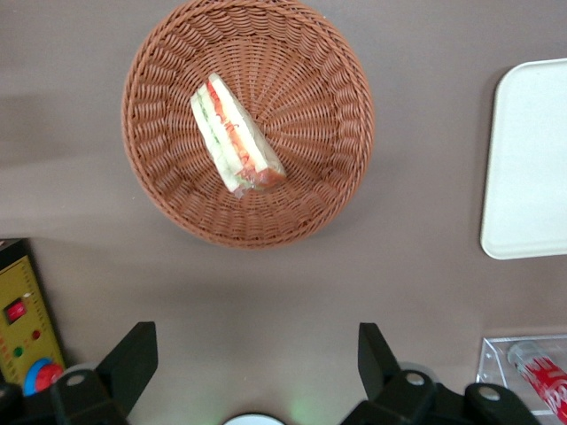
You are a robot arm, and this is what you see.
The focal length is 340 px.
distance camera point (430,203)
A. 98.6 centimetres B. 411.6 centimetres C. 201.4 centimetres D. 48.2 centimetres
D. 48.2 centimetres
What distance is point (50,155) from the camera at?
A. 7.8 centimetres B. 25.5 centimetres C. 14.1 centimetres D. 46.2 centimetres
D. 46.2 centimetres
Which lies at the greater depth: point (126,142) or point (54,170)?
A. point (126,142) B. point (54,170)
B. point (54,170)
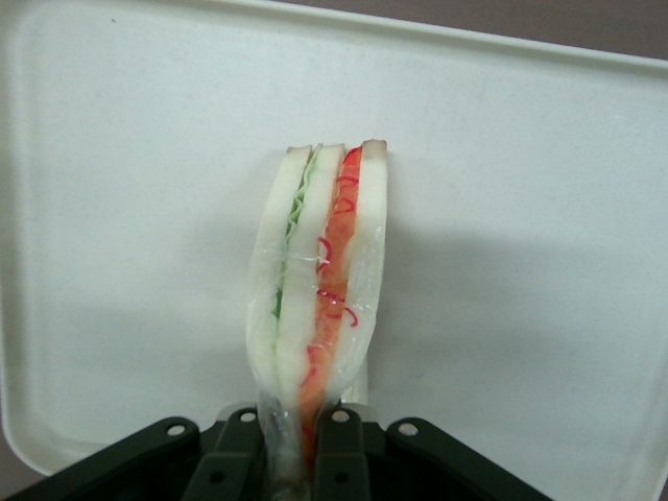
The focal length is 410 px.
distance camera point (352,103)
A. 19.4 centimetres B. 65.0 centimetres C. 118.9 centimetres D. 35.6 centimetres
A. 19.4 centimetres
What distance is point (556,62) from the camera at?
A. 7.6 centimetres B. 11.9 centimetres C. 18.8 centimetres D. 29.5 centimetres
C. 18.8 centimetres
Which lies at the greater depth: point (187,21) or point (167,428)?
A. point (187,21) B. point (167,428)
A. point (187,21)
